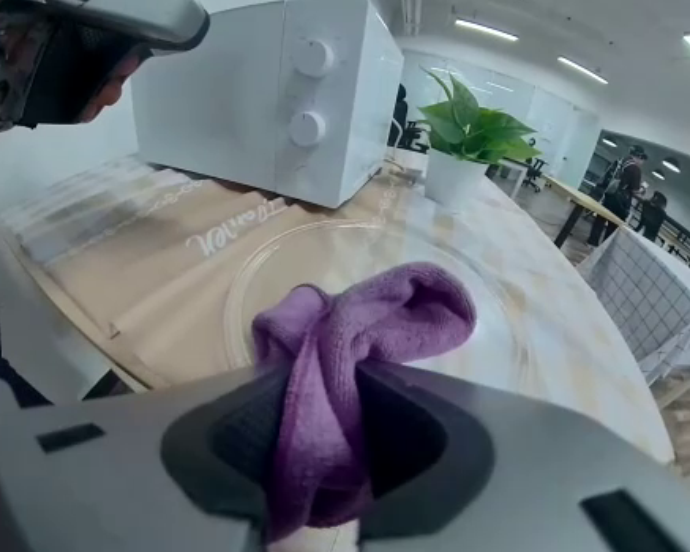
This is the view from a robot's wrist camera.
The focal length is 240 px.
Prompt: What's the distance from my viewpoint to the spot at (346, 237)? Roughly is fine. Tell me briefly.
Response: 273 millimeters from the camera.

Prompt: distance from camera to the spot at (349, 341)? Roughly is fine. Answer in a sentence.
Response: The spot at (349, 341) sits about 99 millimeters away.

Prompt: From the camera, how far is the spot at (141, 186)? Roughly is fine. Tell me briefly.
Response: Approximately 290 millimeters.

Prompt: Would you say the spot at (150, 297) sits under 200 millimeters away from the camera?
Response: Yes

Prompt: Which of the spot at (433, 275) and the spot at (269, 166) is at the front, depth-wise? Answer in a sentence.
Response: It's the spot at (433, 275).

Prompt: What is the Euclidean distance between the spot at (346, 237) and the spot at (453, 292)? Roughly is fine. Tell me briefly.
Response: Looks like 173 millimeters.

